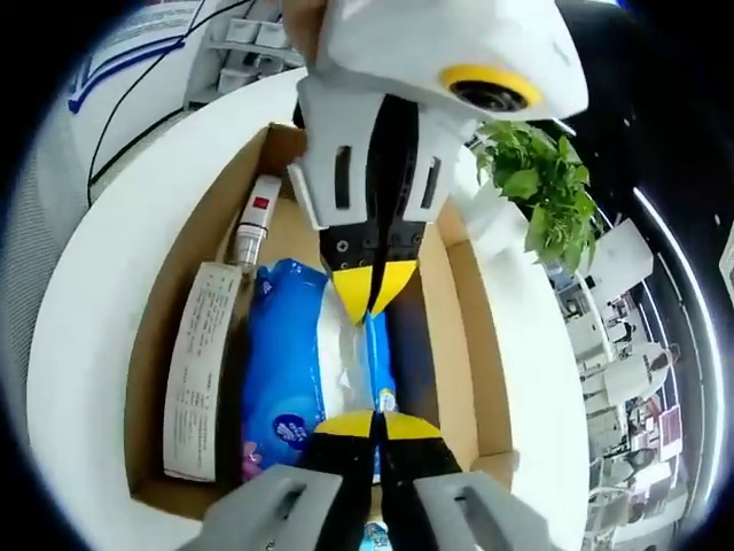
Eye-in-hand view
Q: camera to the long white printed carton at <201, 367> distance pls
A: about 9.1 centimetres
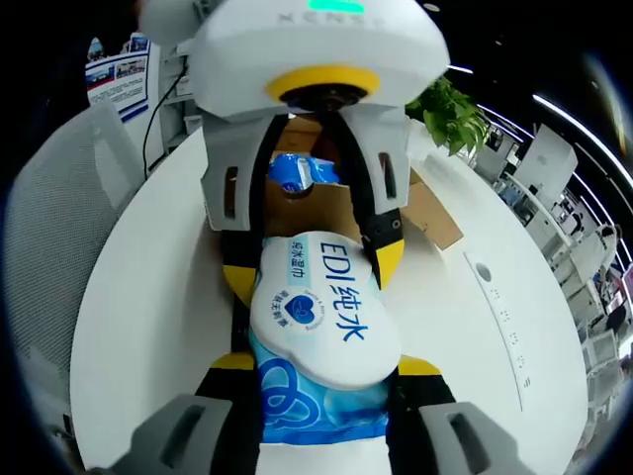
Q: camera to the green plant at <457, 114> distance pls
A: about 36.1 centimetres
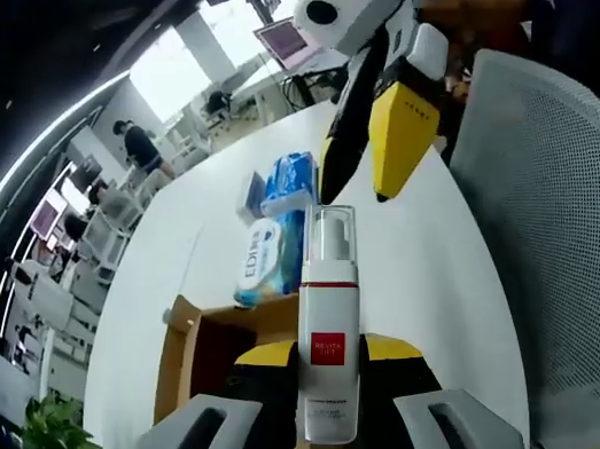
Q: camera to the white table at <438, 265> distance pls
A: about 26.1 centimetres
